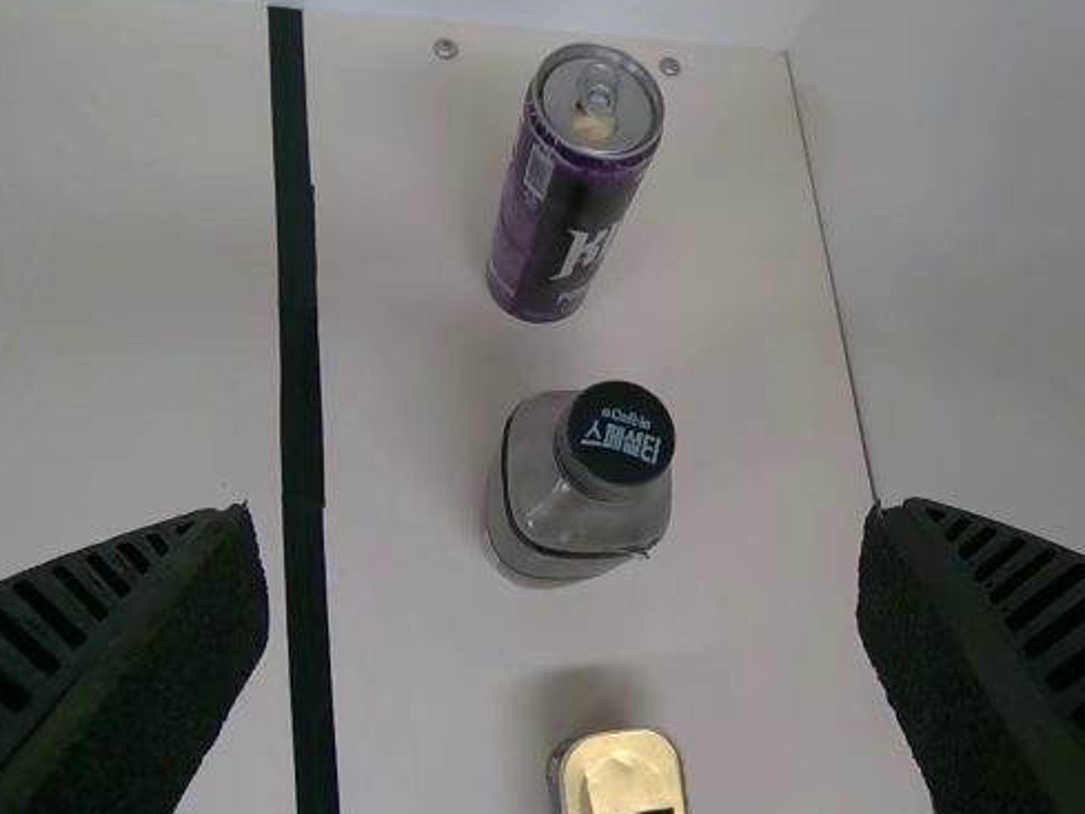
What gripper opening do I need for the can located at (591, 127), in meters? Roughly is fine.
0.05
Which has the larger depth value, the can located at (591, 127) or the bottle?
can
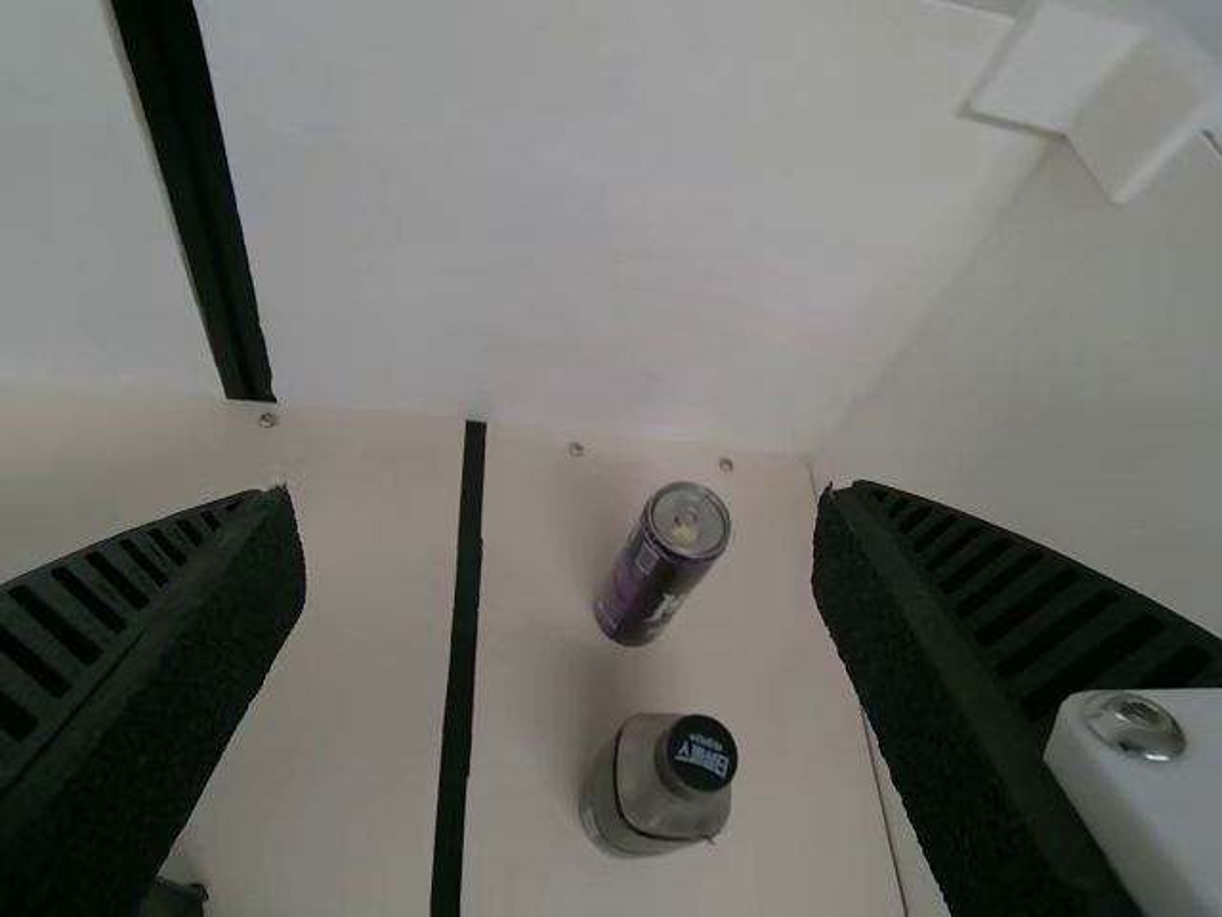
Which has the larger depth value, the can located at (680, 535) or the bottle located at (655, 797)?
can
